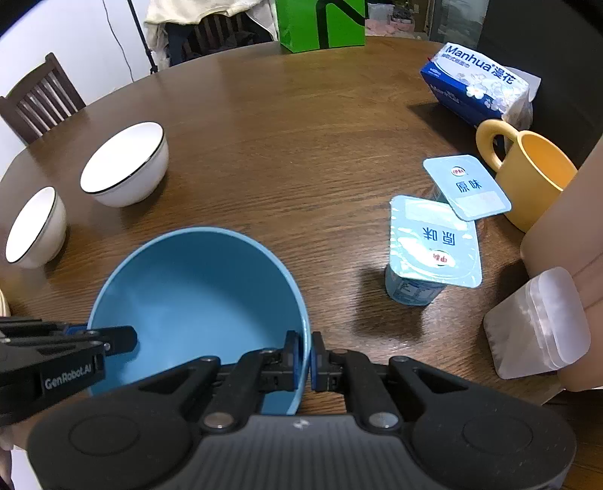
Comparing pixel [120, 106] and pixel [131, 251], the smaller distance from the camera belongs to pixel [131, 251].
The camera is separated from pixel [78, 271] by 9.7 inches.
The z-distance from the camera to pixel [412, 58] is 16.7 inches.
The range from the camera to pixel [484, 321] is 7.7 inches.
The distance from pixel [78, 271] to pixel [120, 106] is 16.4 inches.
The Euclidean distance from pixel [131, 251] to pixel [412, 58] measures 24.1 inches.
